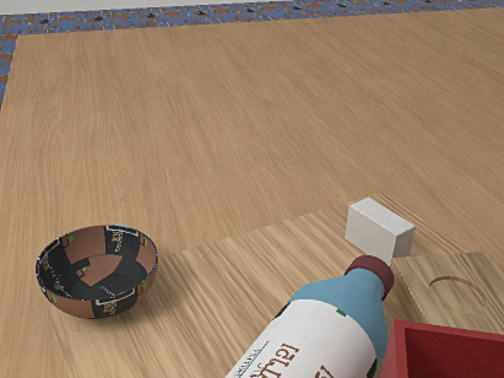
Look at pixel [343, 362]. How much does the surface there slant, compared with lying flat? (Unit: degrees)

about 42 degrees

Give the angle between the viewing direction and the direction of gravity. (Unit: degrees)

about 58 degrees

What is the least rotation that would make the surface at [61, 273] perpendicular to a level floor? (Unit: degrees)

about 38 degrees

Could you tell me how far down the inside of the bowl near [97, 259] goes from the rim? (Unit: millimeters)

about 31 mm

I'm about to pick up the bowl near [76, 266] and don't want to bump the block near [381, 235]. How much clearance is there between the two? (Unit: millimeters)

about 154 mm

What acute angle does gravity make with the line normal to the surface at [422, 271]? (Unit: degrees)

about 0 degrees

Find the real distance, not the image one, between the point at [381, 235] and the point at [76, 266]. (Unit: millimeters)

about 225 mm

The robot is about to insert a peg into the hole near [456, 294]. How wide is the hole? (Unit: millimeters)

about 36 mm

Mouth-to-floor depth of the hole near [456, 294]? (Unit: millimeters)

about 3 mm

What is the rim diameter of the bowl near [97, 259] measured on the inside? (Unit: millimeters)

about 78 mm

